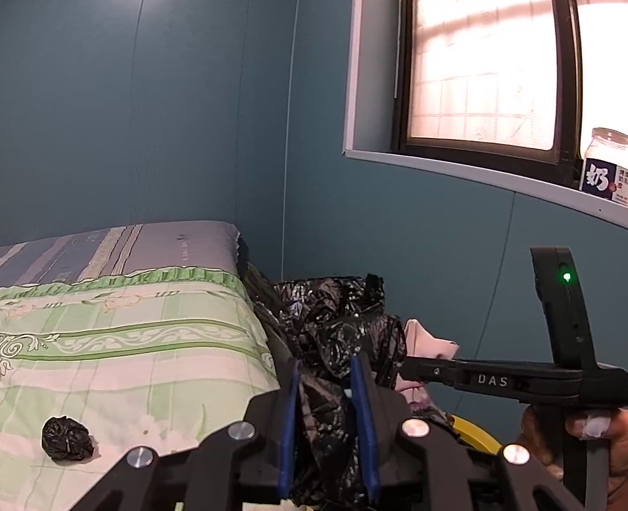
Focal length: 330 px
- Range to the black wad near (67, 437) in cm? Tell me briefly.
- Close to 30.5 cm.
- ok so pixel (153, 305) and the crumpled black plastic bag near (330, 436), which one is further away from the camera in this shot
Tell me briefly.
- Probably pixel (153, 305).
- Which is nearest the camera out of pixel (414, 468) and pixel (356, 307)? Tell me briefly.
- It looks like pixel (414, 468) is nearer.
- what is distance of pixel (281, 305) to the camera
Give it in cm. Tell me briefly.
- Somewhere near 15.4 cm.
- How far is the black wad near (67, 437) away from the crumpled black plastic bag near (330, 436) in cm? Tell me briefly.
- Around 44.1 cm, point to point.
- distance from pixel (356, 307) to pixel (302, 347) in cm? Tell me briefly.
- Approximately 3.3 cm.
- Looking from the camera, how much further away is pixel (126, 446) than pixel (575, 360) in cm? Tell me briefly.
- 20.4 cm farther.
